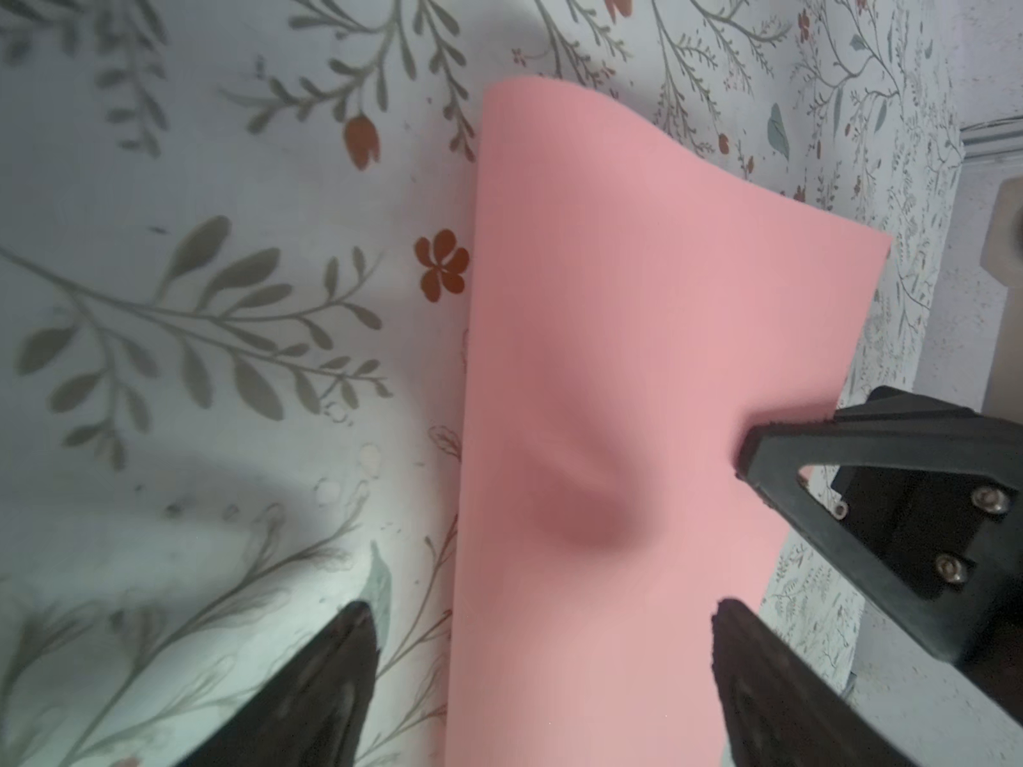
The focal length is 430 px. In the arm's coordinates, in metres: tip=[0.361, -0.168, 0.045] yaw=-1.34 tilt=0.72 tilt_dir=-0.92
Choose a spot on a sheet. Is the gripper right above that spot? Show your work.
Sheet: pixel (622, 318)
Going straight down, the gripper lands at: (468, 556)
Error right in the picture: about 0.032 m
Error up in the picture: about 0.061 m
Picture right, in the arm's axes = (cos(yaw), sin(yaw)) = (cos(-1.34), sin(-1.34)) = (0.229, -0.973)
Picture up, in the arm's axes = (-sin(yaw), cos(yaw)) = (0.973, 0.229)
Move = error right * picture right + error up * picture up = 0.032 * (0.229, -0.973) + 0.061 * (0.973, 0.229) = (0.067, -0.017) m
New position = tip + move = (0.361, -0.168) + (0.067, -0.017) = (0.428, -0.185) m
Length of the move = sqrt(0.067^2 + (-0.017)^2) = 0.069 m
Lined up (within 0.02 m)? 0.069 >= 0.02, so no
